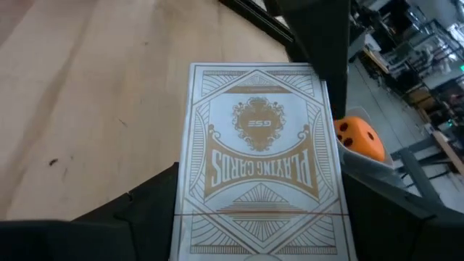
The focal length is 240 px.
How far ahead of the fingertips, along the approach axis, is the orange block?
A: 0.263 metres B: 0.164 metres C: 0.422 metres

A

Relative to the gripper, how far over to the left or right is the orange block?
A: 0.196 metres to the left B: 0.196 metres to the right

B

